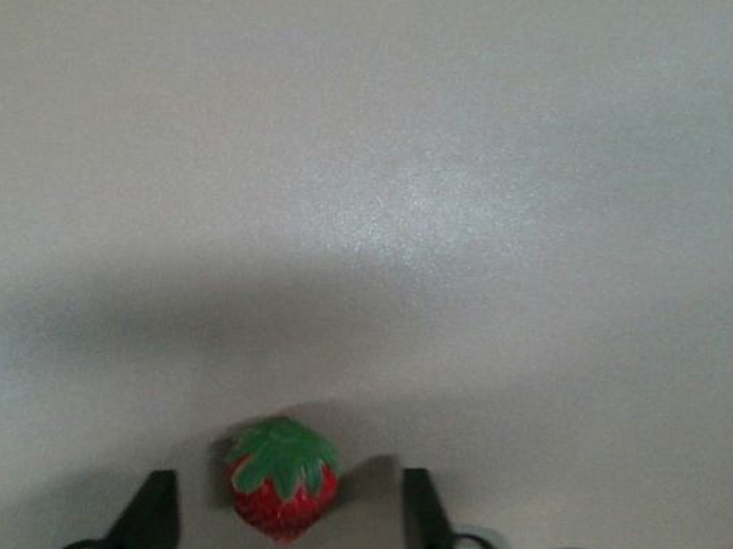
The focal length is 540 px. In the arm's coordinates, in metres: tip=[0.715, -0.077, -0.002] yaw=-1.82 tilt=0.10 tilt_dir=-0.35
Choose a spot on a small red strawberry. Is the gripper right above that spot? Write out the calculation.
Small red strawberry: pixel (283, 465)
Going straight down, the gripper lands at: (290, 490)
Offset right in the picture ≈ -0.002 m
Offset up in the picture ≈ 0.014 m
Picture right, in the arm's axes = (cos(yaw), sin(yaw)) = (cos(-1.82), sin(-1.82)) = (-0.247, -0.969)
Picture up, in the arm's axes = (-sin(yaw), cos(yaw)) = (0.969, -0.247)
Move = offset right × picture right + offset up × picture up = -0.002 × (-0.247, -0.969) + 0.014 × (0.969, -0.247) = (0.014, -0.002) m
Target = tip + move = (0.715, -0.077) + (0.014, -0.002) = (0.729, -0.079) m
Distance to move = √(0.014² + (-0.002)²) = 0.014 m
Lined up (within 0.02 m)? 0.014 < 0.02, so yes
